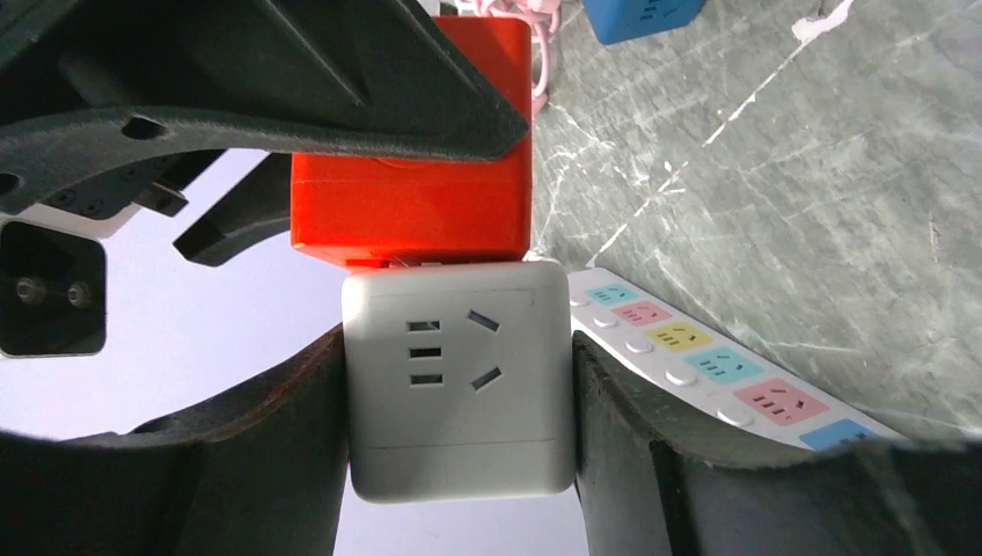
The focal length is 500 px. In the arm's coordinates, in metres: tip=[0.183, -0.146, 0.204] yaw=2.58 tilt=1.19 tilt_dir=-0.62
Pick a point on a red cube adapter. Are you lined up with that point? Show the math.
Red cube adapter: pixel (383, 211)
Spot straight below the gripper: (935, 193)
Offset right in the image ≈ -0.013 m
Offset up in the image ≈ 0.044 m, ignoring height (the point only appears below the landing spot because of the viewpoint)
Image right, in the arm's axes = (cos(yaw), sin(yaw)) = (cos(2.58), sin(2.58)) = (-0.846, 0.533)
Image up, in the arm's axes = (-sin(yaw), cos(yaw)) = (-0.533, -0.846)
Move = offset right × image right + offset up × image up = -0.013 × (-0.846, 0.533) + 0.044 × (-0.533, -0.846) = (-0.012, -0.044) m
New position = tip + move = (0.183, -0.146) + (-0.012, -0.044) = (0.171, -0.190) m
Distance to move = √((-0.012)² + (-0.044)²) = 0.046 m
Lined up (within 0.02 m)? 0.046 ≥ 0.02, so no
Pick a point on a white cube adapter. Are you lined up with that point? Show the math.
White cube adapter: pixel (459, 348)
Spot straight below the gripper: (935, 193)
Offset right in the image ≈ 0.018 m, ignoring height (the point only appears left of the landing spot because of the viewpoint)
Offset up in the image ≈ 0.023 m, ignoring height (the point only appears below the landing spot because of the viewpoint)
Image right, in the arm's axes = (cos(yaw), sin(yaw)) = (cos(2.58), sin(2.58)) = (-0.846, 0.533)
Image up, in the arm's axes = (-sin(yaw), cos(yaw)) = (-0.533, -0.846)
Move = offset right × image right + offset up × image up = 0.018 × (-0.846, 0.533) + 0.023 × (-0.533, -0.846) = (-0.027, -0.010) m
New position = tip + move = (0.183, -0.146) + (-0.027, -0.010) = (0.156, -0.156) m
Distance to move = √((-0.027)² + (-0.010)²) = 0.029 m
Lined up (within 0.02 m)? 0.029 ≥ 0.02, so no
